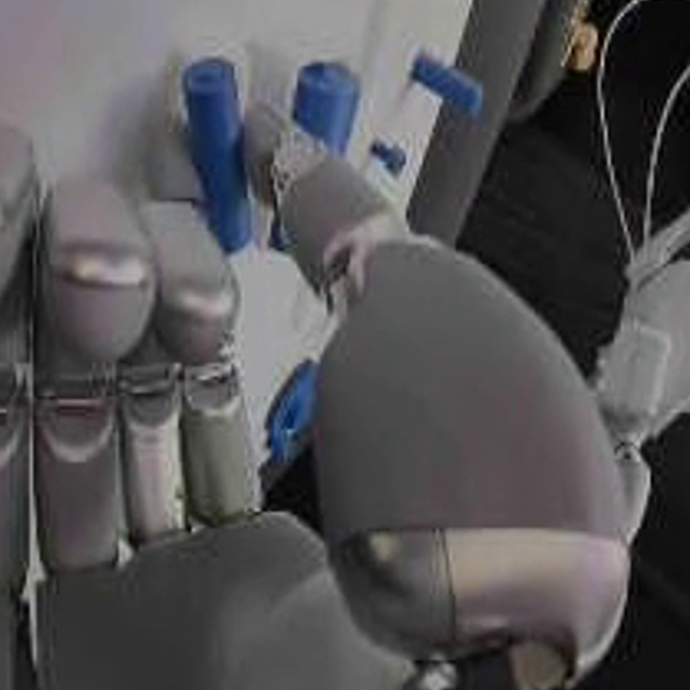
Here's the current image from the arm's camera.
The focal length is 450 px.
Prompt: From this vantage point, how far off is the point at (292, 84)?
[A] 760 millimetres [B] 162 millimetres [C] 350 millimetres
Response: B

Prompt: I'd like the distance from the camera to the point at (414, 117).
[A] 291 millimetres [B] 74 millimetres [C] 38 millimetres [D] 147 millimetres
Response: A

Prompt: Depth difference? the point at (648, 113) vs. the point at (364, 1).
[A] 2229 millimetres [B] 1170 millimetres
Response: A

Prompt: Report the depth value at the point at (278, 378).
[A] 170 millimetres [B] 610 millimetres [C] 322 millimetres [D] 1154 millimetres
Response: C

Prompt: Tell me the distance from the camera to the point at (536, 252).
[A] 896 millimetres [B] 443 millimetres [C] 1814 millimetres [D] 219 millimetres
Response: C

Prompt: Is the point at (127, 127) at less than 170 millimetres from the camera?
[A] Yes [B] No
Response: A

